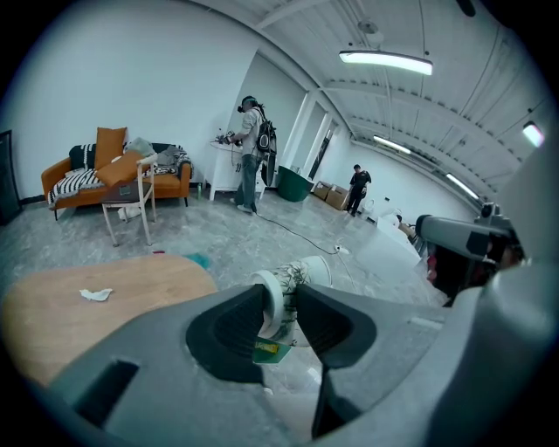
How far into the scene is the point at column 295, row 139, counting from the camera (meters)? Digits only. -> 2.8
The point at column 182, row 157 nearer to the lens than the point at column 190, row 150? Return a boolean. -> True
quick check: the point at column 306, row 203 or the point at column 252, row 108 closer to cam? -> point at column 252, row 108
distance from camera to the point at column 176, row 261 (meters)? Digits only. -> 0.4
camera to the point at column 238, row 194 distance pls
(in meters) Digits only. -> 1.8
